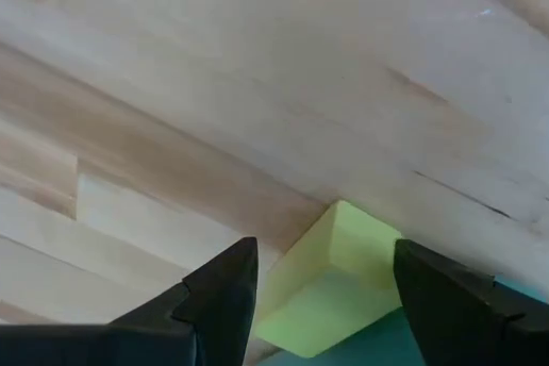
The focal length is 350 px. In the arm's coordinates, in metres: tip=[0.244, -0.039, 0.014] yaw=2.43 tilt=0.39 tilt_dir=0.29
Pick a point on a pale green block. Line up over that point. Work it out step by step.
Pale green block: at (329, 293)
Going straight down, the gripper lands at: (327, 251)
Gap right in the image ≈ 0.003 m
Gap up in the image ≈ -0.014 m
Image right, in the arm's axes = (cos(yaw), sin(yaw)) = (cos(2.43), sin(2.43)) = (-0.757, 0.653)
Image up, in the arm's axes = (-sin(yaw), cos(yaw)) = (-0.653, -0.757)
Move = gap right · image right + gap up · image up = 0.003 · (-0.757, 0.653) + (-0.014) · (-0.653, -0.757) = (0.007, 0.013) m
New position = tip + move = (0.244, -0.039) + (0.007, 0.013) = (0.251, -0.026) m
Length of the move = √(0.007² + 0.013²) = 0.015 m
Lined up before moving (within 0.02 m)? 0.015 < 0.02, so yes
